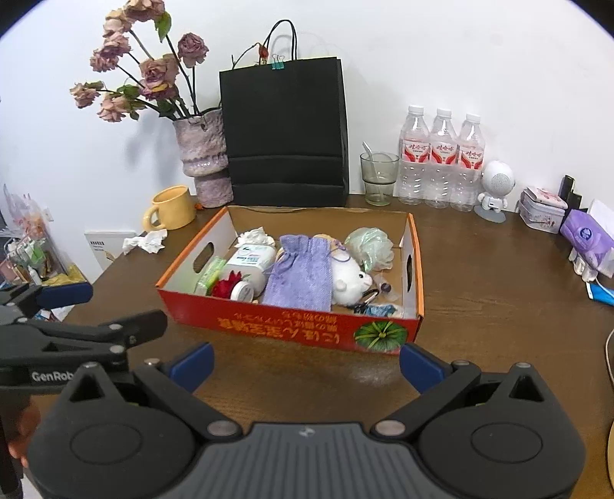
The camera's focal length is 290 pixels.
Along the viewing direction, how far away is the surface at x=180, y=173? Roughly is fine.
approx. 76 centimeters
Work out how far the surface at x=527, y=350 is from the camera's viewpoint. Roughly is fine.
approx. 29 centimeters
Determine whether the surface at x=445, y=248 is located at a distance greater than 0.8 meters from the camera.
no
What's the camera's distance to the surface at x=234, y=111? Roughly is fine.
approx. 50 centimeters
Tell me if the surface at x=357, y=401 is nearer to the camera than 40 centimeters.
yes
